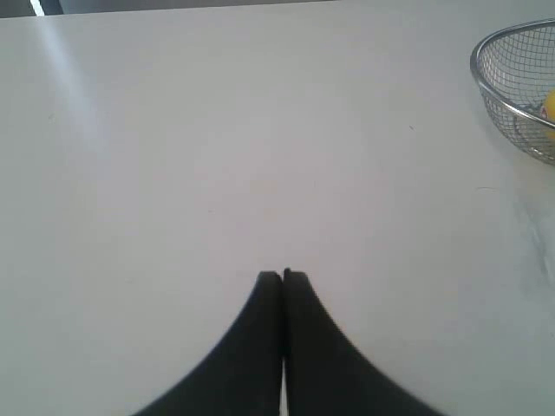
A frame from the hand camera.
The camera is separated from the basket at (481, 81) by 13.4 inches.
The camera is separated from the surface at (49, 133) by 17.2 inches.
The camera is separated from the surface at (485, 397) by 9.4 inches.
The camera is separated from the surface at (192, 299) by 11.4 inches.
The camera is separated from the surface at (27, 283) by 12.0 inches.
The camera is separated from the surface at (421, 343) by 10.3 inches.
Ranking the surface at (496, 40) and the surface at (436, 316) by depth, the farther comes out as the surface at (496, 40).
